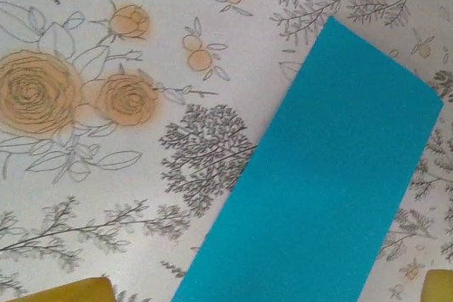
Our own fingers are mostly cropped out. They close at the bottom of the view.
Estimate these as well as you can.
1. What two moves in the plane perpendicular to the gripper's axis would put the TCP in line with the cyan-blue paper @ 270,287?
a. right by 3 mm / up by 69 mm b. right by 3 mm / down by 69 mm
b
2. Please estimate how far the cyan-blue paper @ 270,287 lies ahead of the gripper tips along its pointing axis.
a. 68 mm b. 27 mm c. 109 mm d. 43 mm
a
